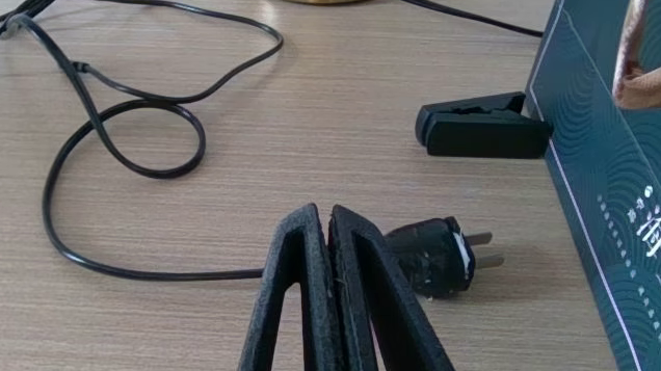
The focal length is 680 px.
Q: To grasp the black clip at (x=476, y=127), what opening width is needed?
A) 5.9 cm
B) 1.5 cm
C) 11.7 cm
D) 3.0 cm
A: D
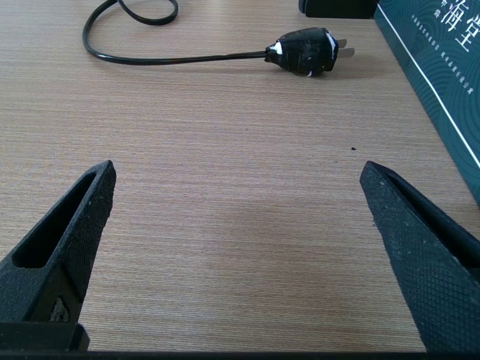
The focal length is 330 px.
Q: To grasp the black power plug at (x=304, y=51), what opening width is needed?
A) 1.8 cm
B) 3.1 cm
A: B
